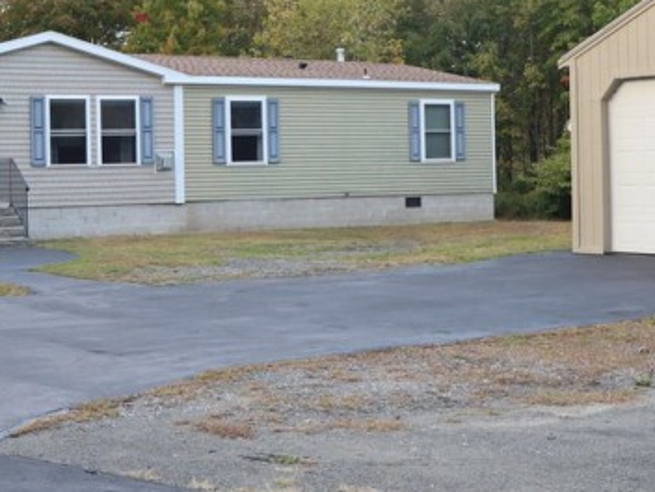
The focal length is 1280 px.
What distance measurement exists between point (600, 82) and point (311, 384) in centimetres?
1134

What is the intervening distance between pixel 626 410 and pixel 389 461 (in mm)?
1837

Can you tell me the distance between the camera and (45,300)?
14.1 meters

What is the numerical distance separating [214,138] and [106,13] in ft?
53.8

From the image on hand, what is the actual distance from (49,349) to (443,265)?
816 cm

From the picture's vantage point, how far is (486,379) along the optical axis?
28.5 feet

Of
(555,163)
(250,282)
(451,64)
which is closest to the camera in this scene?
(250,282)

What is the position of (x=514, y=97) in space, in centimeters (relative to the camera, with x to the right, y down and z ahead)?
(534, -422, 3631)

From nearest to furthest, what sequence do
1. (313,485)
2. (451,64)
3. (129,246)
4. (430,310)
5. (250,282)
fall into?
(313,485) → (430,310) → (250,282) → (129,246) → (451,64)

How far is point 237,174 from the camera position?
25.5m

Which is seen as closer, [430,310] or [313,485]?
[313,485]

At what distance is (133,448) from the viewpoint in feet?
22.2

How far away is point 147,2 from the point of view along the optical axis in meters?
38.2

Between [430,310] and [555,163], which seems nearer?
[430,310]

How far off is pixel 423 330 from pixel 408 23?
28449 mm

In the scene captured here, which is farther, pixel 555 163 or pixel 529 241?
pixel 555 163

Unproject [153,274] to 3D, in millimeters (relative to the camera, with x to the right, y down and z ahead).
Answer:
(-2231, 364, 16624)

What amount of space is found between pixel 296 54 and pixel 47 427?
30.5 meters

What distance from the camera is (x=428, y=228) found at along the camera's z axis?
26.2 meters

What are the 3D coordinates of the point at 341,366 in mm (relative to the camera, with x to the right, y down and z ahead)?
(103, 859, 9285)

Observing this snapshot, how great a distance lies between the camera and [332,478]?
6054mm

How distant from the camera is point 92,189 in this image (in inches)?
942

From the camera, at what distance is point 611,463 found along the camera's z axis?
622 centimetres
